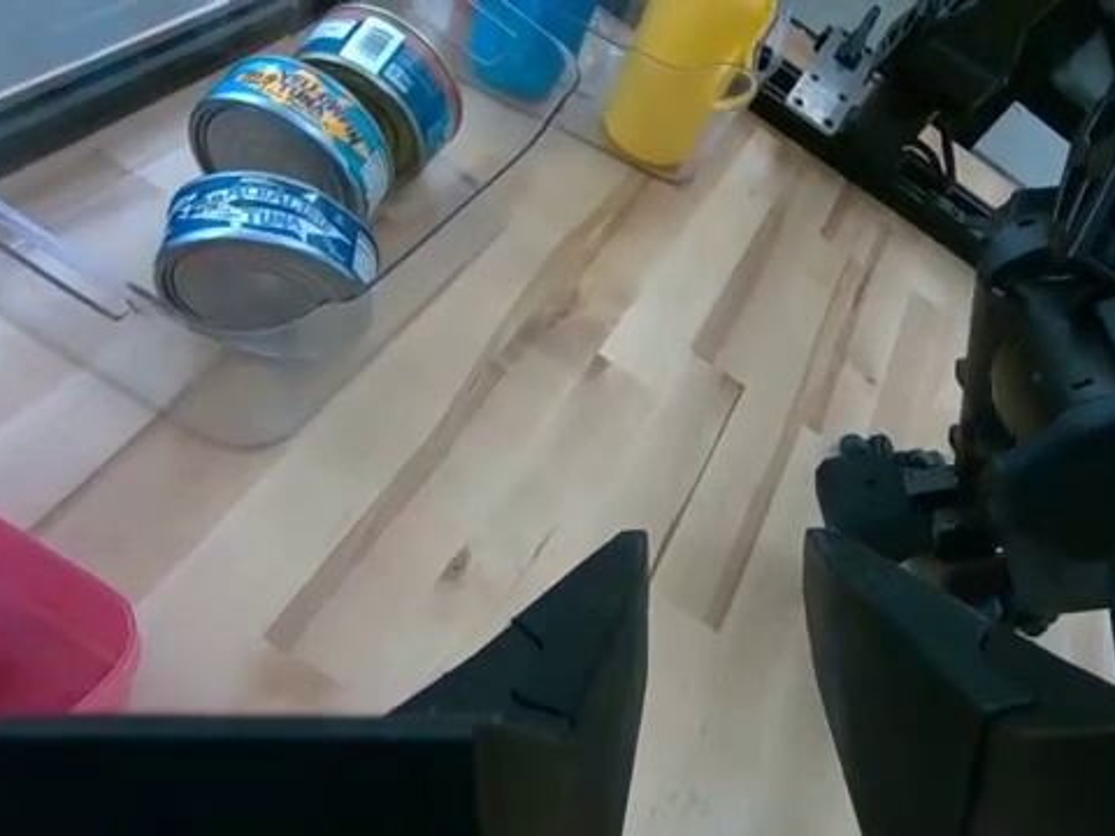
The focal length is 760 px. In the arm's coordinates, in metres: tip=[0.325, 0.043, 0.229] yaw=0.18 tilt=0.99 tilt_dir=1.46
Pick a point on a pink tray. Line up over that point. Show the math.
Pink tray: pixel (56, 616)
Going straight down, the gripper lands at: (446, 781)
Gap right in the picture: about -0.139 m
Gap up in the picture: about 0.036 m
Picture right, in the arm's axes = (cos(yaw), sin(yaw)) = (cos(0.18), sin(0.18)) = (0.984, 0.179)
Picture up, in the arm's axes = (-sin(yaw), cos(yaw)) = (-0.179, 0.984)
Move = gap right * picture right + gap up * picture up = -0.139 * (0.984, 0.179) + 0.036 * (-0.179, 0.984) = (-0.143, 0.011) m
Target = tip + move = (0.325, 0.043) + (-0.143, 0.011) = (0.182, 0.054) m
Length of the move = sqrt((-0.143)^2 + 0.011^2) = 0.143 m
Lined up already (within 0.02 m)? 0.143 >= 0.02, so no
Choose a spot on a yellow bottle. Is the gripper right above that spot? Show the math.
Yellow bottle: pixel (700, 35)
Going straight down, the gripper lands at: (446, 781)
Gap right in the picture: about 0.072 m
Gap up in the picture: about 0.408 m
Picture right, in the arm's axes = (cos(yaw), sin(yaw)) = (cos(0.18), sin(0.18)) = (0.984, 0.179)
Picture up, in the arm's axes = (-sin(yaw), cos(yaw)) = (-0.179, 0.984)
Move = gap right * picture right + gap up * picture up = 0.072 * (0.984, 0.179) + 0.408 * (-0.179, 0.984) = (-0.002, 0.414) m
Target = tip + move = (0.325, 0.043) + (-0.002, 0.414) = (0.323, 0.457) m
Length of the move = sqrt((-0.002)^2 + 0.414^2) = 0.414 m
Lined up (within 0.02 m)? 0.414 >= 0.02, so no
